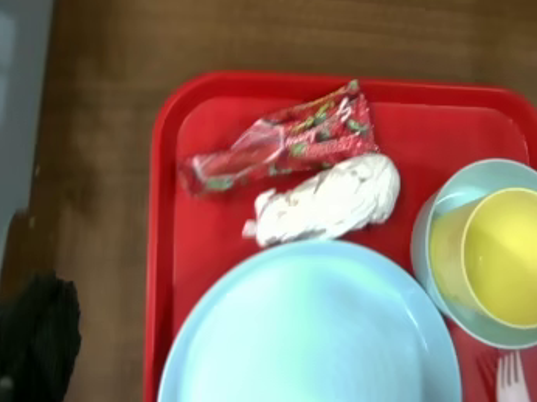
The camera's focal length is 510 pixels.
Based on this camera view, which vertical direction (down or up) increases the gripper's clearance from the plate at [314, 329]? up
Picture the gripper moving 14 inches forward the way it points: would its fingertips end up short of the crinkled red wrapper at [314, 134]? no
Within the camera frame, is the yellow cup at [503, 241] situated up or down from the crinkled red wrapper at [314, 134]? down
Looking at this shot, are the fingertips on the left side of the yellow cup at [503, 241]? yes
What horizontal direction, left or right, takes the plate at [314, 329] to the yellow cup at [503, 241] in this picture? right
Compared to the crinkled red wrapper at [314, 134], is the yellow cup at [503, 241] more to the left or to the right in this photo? right
